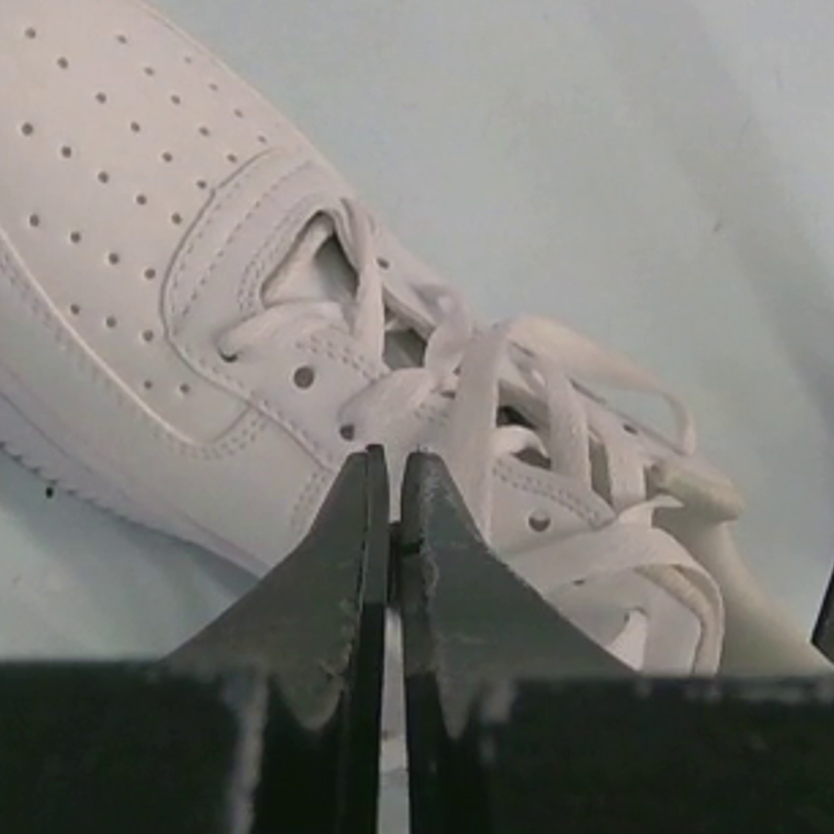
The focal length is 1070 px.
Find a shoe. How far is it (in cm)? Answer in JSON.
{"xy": [80, 222], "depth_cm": 19.0}
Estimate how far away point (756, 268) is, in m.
0.472
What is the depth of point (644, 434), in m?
0.228
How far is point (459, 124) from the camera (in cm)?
34.7
